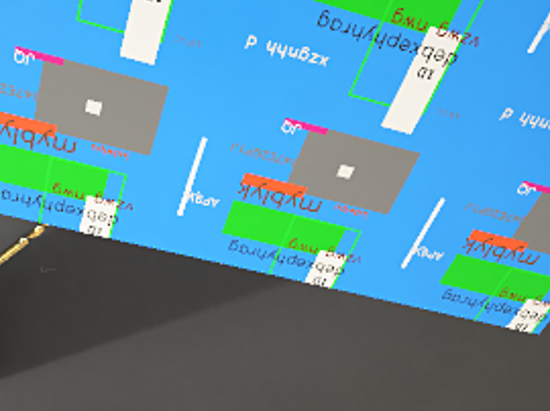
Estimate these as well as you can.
[INFO] closest between the box seen at (278, 29) and pixel (125, 263): box seen at (278, 29)
[INFO] nearer the camera, pixel (151, 296) or pixel (532, 330): pixel (532, 330)
[INFO] pixel (212, 13) camera distance (centimetres): 16.9
[INFO] range the box seen at (278, 29) to pixel (125, 263) (centimetres): 16.4
[INFO] spatial distance pixel (532, 330) to pixel (212, 13) (centimetres): 15.1
